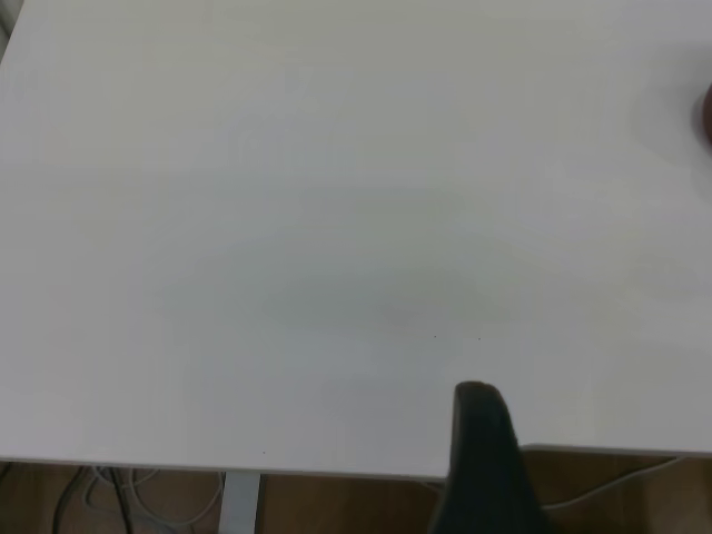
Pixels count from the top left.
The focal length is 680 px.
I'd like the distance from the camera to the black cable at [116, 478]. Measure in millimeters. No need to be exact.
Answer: 1340
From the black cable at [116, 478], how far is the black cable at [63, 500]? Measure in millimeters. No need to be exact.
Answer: 105
